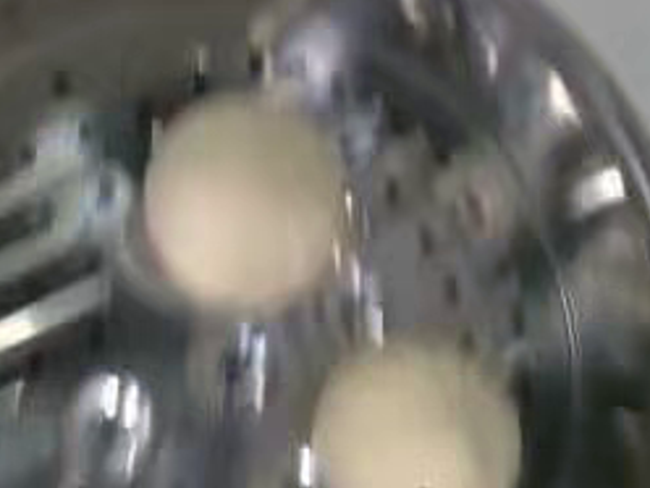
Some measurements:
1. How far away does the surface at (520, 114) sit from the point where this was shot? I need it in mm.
331mm
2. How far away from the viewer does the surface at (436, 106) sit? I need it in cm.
35.8cm
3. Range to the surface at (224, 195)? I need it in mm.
291mm
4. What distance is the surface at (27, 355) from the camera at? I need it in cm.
30.3cm
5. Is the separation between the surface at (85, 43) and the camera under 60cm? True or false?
True
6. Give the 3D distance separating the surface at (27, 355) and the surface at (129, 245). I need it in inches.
2.2in
